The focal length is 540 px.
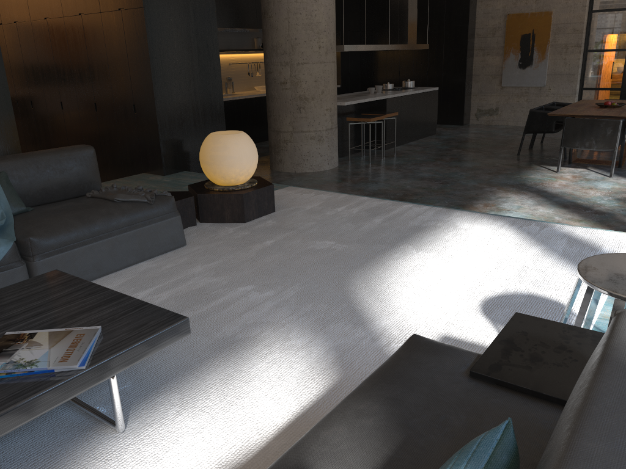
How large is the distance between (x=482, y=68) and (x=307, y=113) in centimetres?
624

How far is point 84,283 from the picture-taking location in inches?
91.3

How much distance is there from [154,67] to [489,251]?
4.00 meters

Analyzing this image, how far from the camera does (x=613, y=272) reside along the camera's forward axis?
72.6 inches

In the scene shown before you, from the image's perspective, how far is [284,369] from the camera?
2203mm

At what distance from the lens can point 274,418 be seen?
1.90 meters

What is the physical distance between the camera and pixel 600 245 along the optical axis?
343 cm

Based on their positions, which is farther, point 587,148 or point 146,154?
point 587,148

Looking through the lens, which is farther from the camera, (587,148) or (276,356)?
(587,148)

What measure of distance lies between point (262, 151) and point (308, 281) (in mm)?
7211

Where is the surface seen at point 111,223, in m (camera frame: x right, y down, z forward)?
(-1.19, -0.07, 3.21)

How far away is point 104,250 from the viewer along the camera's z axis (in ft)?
10.4

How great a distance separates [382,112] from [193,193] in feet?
18.7

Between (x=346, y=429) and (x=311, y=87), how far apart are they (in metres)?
6.95

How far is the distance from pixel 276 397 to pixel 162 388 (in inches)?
17.6

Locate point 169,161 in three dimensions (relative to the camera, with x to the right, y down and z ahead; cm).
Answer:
(-159, -81, 598)

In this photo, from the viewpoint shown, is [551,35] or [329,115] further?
[551,35]

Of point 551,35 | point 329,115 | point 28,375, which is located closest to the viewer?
point 28,375

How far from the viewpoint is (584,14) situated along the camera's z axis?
1081 centimetres

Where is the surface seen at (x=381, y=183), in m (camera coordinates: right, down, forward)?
(0.92, -0.68, 7.25)

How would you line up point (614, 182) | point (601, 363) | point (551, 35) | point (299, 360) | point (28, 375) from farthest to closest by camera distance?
1. point (551, 35)
2. point (614, 182)
3. point (299, 360)
4. point (28, 375)
5. point (601, 363)

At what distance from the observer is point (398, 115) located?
9854 millimetres

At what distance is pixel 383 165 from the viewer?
8.42 m
